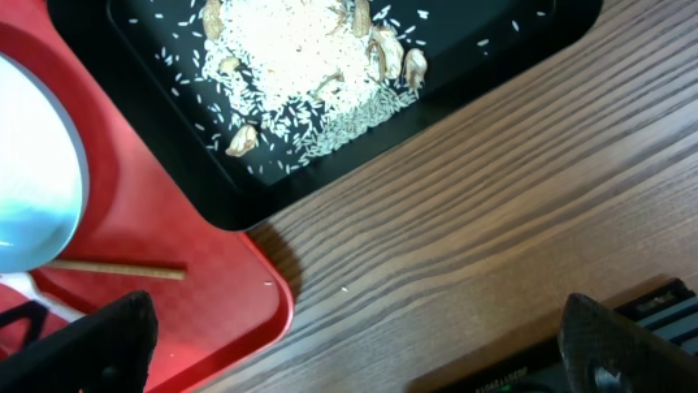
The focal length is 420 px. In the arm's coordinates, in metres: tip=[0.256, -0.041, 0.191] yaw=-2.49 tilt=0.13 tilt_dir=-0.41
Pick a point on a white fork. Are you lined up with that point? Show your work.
White fork: pixel (18, 281)
Spot straight below the gripper: (378, 118)
Error right in the image ≈ -0.301 m
Error up in the image ≈ -0.145 m
Image right, in the arm's axes = (cos(yaw), sin(yaw)) = (cos(-2.49), sin(-2.49)) = (-0.795, -0.606)
Image up, in the arm's axes = (-sin(yaw), cos(yaw)) = (0.606, -0.795)
Move = error right × image right + error up × image up = -0.301 × (-0.795, -0.606) + (-0.145) × (0.606, -0.795) = (0.151, 0.298) m
New position = tip + move = (0.256, -0.041) + (0.151, 0.298) = (0.407, 0.257) m
Length of the move = √(0.151² + 0.298²) = 0.334 m
Lined up (within 0.02 m)? 0.334 ≥ 0.02, so no
